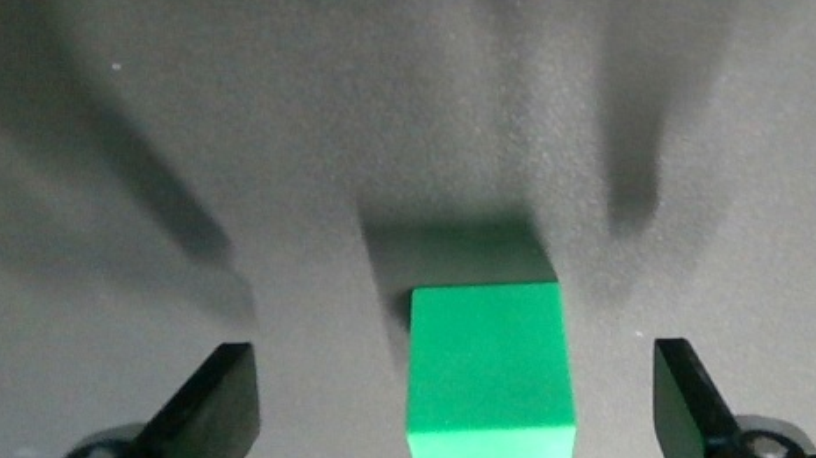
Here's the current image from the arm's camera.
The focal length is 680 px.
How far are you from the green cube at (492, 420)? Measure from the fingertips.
0.027 m
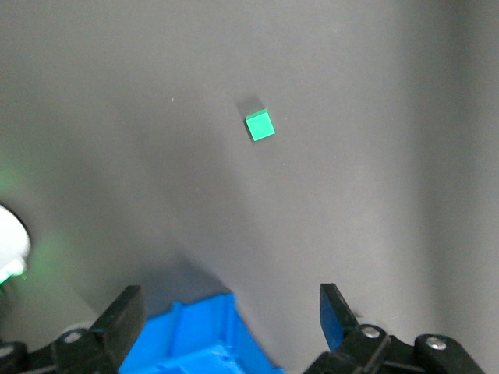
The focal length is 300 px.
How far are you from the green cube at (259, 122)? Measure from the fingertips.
0.343 m
